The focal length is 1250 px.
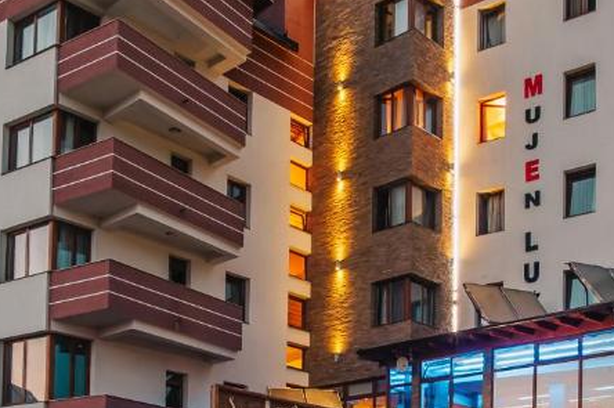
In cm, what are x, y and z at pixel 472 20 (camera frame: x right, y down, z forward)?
(568, -631, 4324)

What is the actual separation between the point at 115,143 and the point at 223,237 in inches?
216

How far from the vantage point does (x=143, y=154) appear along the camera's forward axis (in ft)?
115

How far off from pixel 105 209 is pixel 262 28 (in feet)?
33.5

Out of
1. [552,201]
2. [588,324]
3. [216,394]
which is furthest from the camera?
[552,201]

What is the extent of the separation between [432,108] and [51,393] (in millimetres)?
16219

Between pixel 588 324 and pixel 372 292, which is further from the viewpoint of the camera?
pixel 372 292

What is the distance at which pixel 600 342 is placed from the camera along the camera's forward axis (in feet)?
108

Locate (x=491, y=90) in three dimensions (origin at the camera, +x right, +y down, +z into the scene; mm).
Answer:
(6168, -3778, 41895)

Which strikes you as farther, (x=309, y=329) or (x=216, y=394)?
(x=309, y=329)

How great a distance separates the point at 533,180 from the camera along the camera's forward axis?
3971 cm

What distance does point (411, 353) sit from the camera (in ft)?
122

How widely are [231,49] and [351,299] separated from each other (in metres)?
9.11

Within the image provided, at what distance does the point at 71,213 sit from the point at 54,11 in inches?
245

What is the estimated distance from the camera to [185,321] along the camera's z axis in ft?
119

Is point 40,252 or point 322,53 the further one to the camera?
point 322,53

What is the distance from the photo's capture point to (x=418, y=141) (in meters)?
40.9

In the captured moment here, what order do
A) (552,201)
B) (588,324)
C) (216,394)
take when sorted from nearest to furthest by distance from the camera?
(216,394), (588,324), (552,201)

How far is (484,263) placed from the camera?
133 feet

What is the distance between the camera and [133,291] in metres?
34.3

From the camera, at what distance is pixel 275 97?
43.9 meters

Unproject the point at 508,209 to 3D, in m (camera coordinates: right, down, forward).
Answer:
(6.48, 0.18, 40.23)

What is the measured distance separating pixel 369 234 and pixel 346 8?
339 inches
